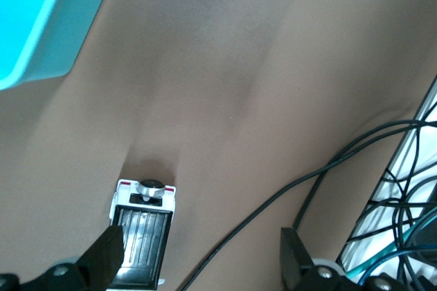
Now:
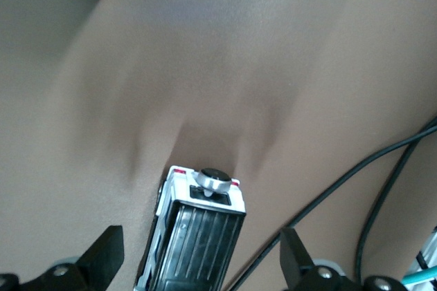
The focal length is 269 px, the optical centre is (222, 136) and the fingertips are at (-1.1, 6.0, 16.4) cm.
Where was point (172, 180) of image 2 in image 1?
[118, 190]
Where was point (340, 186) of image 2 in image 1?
[266, 207]
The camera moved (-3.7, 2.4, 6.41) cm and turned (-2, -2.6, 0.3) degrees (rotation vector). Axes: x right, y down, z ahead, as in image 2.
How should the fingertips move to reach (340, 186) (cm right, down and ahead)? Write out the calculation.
Same point in image 1: (266, 207)
Lens distortion: small
With the camera's turn undone = (266, 207) rotated by (2, 2.6, -0.3) degrees = (279, 197)
Parallax in x = 279 - 340 = -61 px
Pixels from centre = 279 - 222 = 57 px
Depth = (focal length × move right - pixels from centre × move ahead) / parallax = (269 × (-3.7) - 57 × 6.41) / (-61) = (-995.3 - 365.37) / (-61) = -1360.67 / (-61) = 22.3 cm
Right of the camera = (x - centre x) × depth / focal length = (340 - 222) × 22.3 / 269 = 9.8 cm
Down from the camera = (y - centre y) × depth / focal length = (186 - 136) × 22.3 / 269 = 4.1 cm
Offset = (right, down, depth) - fingertips = (9.8, 4.1, 22.3) - (-1.1, 6.0, 16.4) = (10.9, -1.9, 5.9) cm
Between the fingers? no
